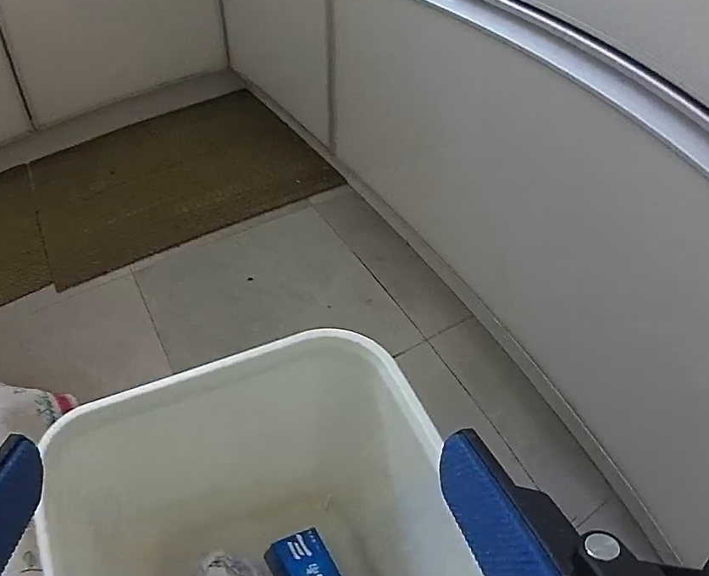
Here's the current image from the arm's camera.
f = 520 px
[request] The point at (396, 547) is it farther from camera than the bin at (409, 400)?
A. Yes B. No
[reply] A
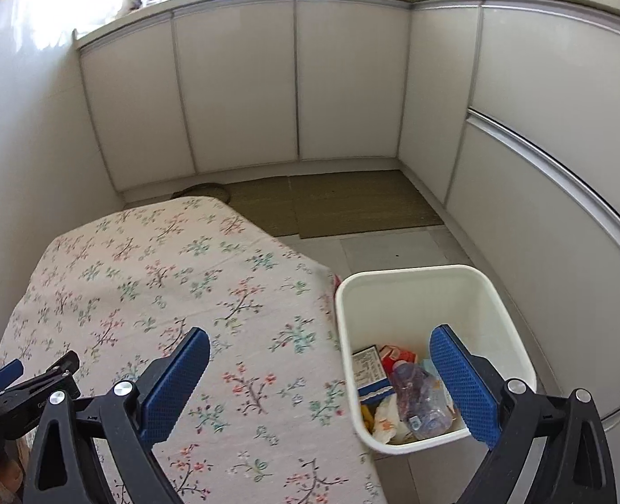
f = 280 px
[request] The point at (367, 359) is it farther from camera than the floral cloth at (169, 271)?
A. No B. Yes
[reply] B
